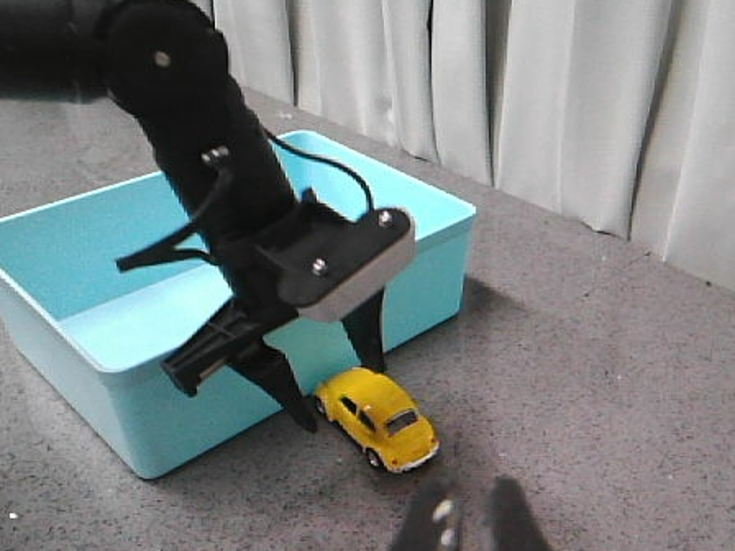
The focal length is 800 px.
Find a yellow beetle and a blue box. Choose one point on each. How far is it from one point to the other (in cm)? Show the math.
Yellow beetle: pixel (363, 399), depth ≈ 55.0 cm
Blue box: pixel (95, 327), depth ≈ 66.6 cm
Gap in the image plane ≈ 23.9 cm
Depth gap = 66.6 − 55.0 = 11.6 cm
Straight-line distance = √(gap in the image plane² + depth gap²) = √(23.9² + 11.6²) = 26.6 cm
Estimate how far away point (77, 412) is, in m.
0.578
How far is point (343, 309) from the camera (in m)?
0.392
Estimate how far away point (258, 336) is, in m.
0.439
